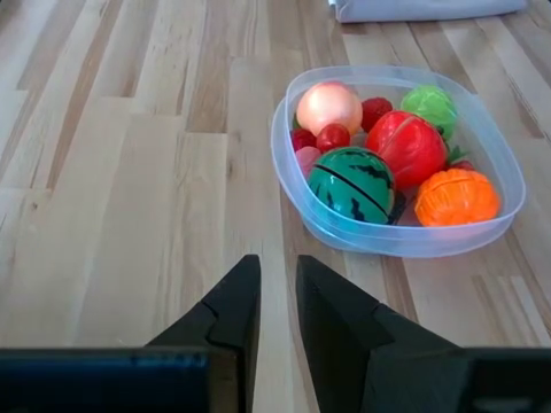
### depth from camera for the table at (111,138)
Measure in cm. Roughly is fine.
around 31 cm

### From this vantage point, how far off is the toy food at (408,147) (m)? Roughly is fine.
around 0.26 m

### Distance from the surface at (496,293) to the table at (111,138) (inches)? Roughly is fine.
around 13 in

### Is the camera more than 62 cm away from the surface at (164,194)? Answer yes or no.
no

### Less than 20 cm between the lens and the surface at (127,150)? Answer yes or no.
no

